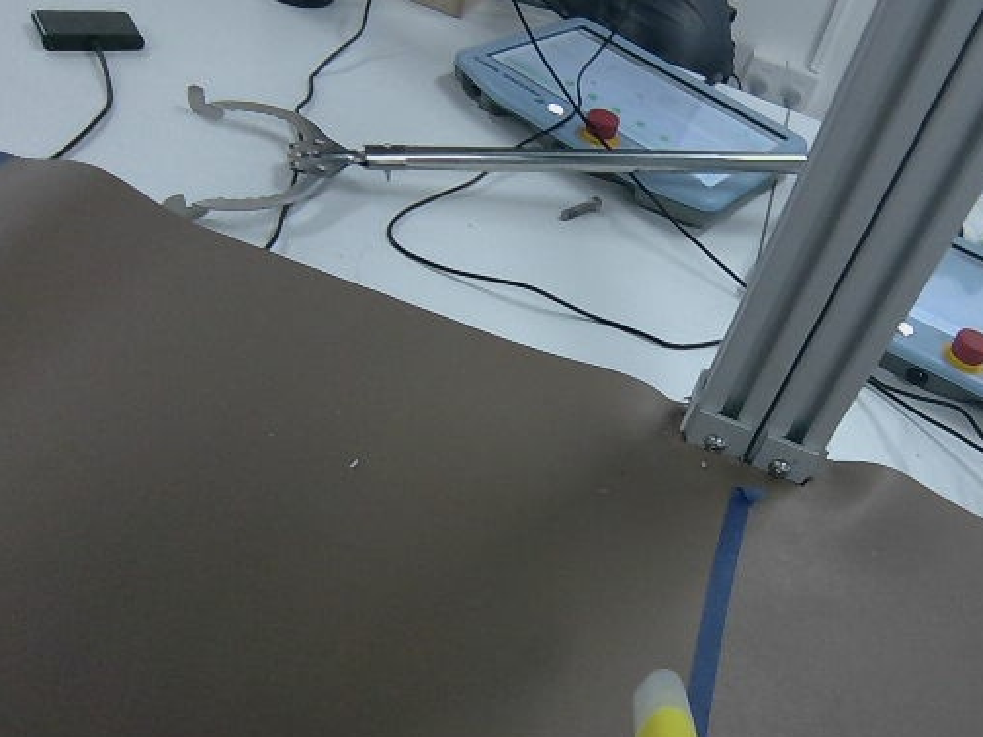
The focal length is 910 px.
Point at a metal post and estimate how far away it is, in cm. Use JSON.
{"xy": [856, 229], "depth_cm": 35.3}
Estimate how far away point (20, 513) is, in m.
0.32
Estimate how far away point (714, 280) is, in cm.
74.5
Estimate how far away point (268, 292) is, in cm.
43.3
